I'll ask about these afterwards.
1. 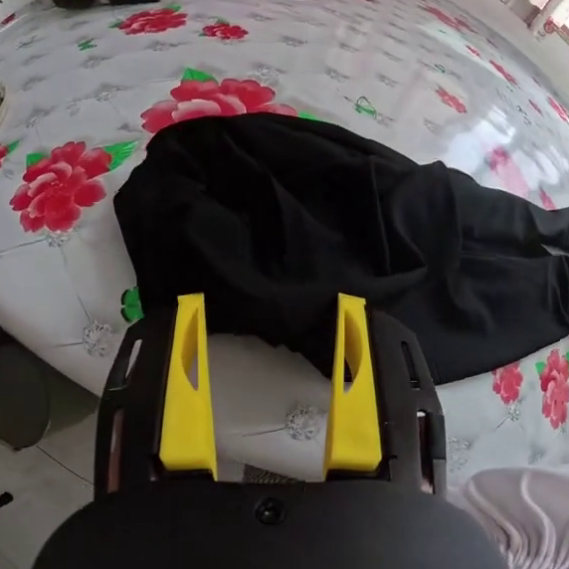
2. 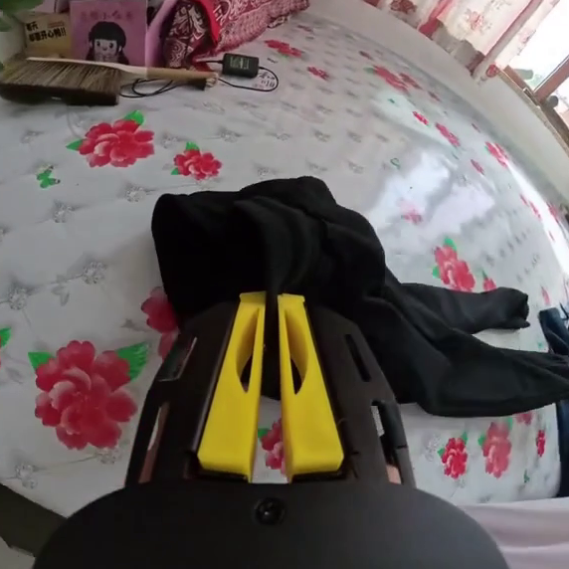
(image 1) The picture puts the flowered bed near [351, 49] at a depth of 0.492 metres.
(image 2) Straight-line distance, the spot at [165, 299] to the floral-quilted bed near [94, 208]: 0.209 metres.
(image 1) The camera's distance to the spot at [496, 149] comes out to 0.506 metres.
